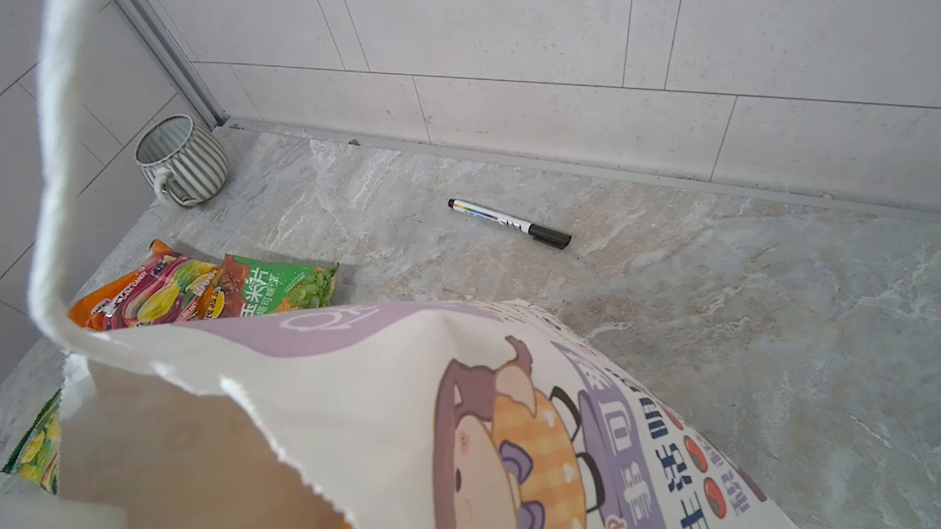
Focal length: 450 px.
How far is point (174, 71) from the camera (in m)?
0.669
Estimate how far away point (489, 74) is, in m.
0.477
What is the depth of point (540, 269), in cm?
43.6
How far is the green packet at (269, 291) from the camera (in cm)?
50.2
